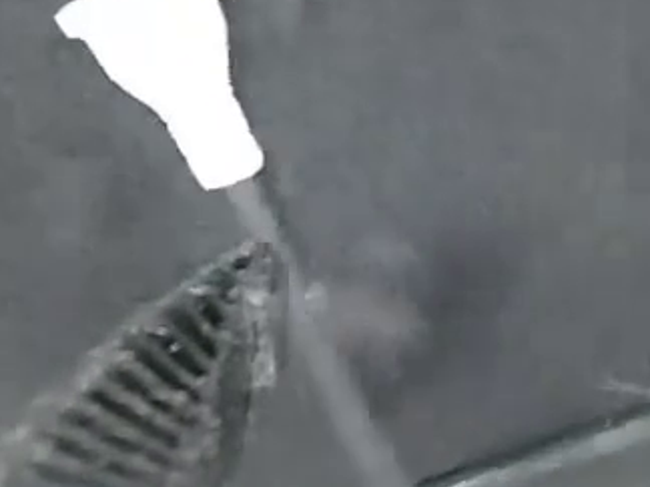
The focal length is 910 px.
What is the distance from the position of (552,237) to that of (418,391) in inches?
1.75

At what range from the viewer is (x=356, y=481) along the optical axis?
20.7 cm

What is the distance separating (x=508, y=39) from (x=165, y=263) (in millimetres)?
77

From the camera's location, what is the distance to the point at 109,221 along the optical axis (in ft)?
0.56

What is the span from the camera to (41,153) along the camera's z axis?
164 mm

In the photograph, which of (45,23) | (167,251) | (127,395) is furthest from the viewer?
(167,251)

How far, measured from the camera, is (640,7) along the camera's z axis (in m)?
0.15

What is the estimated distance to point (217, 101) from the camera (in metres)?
0.16

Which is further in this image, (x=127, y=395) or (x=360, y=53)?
(x=360, y=53)

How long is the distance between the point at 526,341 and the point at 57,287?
0.09 m

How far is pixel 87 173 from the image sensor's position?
0.17 metres

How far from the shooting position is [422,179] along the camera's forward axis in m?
0.17

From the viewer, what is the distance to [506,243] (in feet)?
0.58

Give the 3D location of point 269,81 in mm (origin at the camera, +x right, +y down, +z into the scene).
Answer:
(-10, -28, 158)

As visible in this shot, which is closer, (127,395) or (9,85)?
(127,395)

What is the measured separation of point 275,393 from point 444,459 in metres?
0.04

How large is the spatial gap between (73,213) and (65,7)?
39 millimetres

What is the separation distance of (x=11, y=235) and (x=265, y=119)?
0.05 metres

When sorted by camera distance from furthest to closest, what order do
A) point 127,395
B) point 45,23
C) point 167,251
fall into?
point 167,251, point 45,23, point 127,395

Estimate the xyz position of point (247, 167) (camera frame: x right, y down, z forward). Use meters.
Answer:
(-0.014, -0.014, 0.166)

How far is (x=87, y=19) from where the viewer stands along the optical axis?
151 mm

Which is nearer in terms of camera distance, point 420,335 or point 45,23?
point 45,23

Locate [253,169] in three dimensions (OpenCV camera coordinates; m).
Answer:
(-0.013, -0.014, 0.166)
